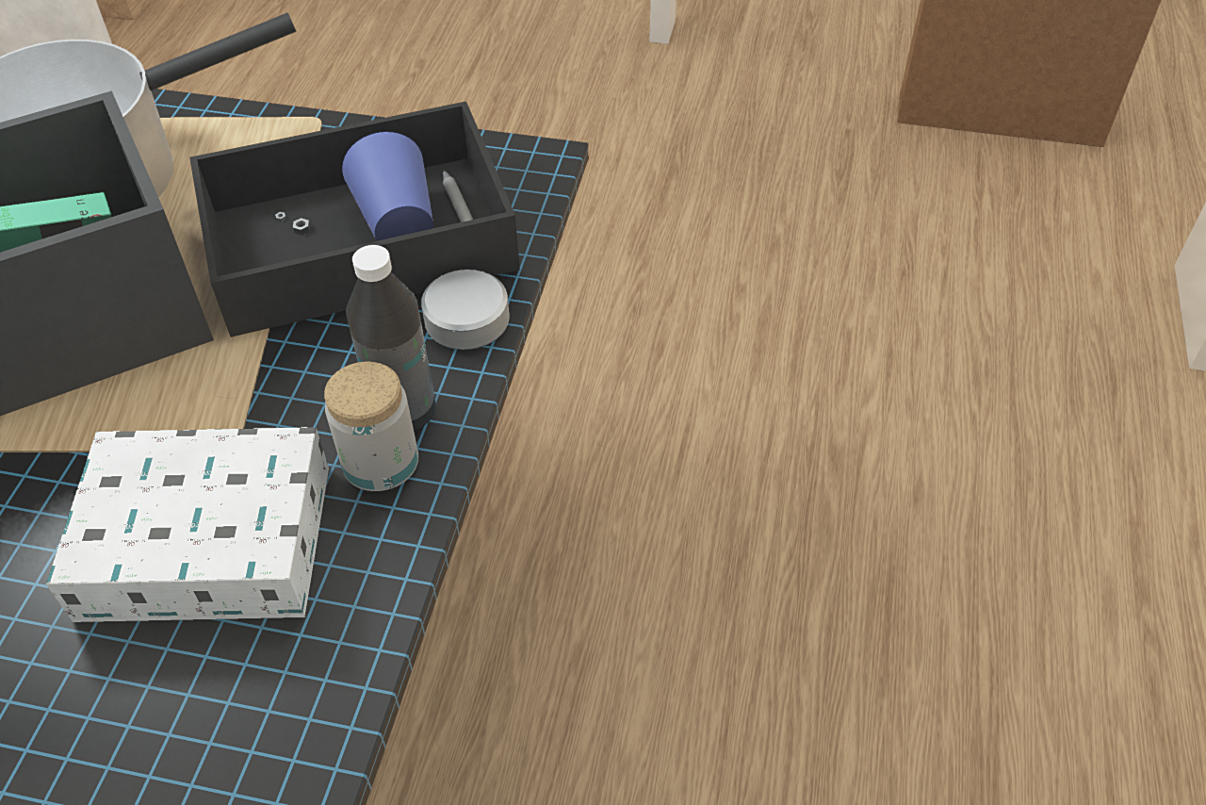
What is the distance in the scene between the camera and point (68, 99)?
4.462ft

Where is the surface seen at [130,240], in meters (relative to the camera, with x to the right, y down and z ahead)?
(-0.421, -0.144, 1.048)

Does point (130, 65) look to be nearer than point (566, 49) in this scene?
Yes

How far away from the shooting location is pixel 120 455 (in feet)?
3.303

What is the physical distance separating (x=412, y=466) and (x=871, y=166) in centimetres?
171.8

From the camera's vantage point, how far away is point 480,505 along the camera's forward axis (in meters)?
1.945

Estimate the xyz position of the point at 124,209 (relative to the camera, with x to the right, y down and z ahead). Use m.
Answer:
(-0.504, -0.203, 1.241)

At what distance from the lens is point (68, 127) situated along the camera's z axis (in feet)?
3.770

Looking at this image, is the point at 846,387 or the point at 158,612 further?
the point at 846,387

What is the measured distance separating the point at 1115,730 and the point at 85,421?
56.02 inches

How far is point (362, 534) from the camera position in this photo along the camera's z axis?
102.5 centimetres

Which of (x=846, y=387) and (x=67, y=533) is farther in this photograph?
(x=846, y=387)

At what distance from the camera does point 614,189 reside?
2.458 m

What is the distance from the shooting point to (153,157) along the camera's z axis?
1.286 m

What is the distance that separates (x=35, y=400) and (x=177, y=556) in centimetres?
29.5

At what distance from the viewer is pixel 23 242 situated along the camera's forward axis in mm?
1097

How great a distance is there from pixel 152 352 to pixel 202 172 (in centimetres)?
22.2

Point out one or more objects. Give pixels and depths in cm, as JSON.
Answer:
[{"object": "nut", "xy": [299, 227], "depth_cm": 126.2}, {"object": "cup", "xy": [389, 185], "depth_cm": 119.9}]
